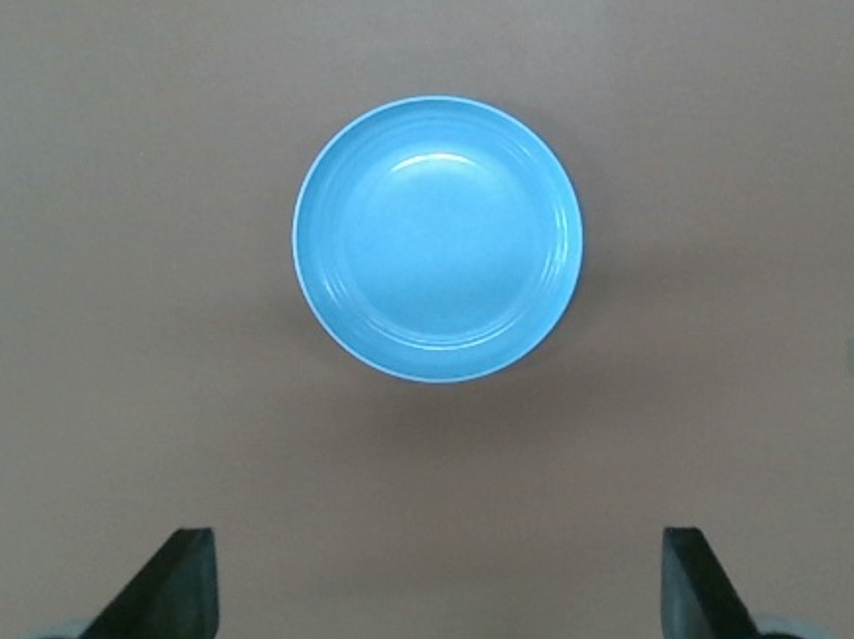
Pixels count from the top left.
Prompt: For the hand to aim right at the blue plate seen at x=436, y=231, up or down according to its camera?
Response: Up.

Prompt: Which way to the blue plate from the tool tip, left or right?
Response: Left.

Prompt: how far do the fingers have to go forward to get to the blue plate
Measure in inches.
Response: 14.7 in.

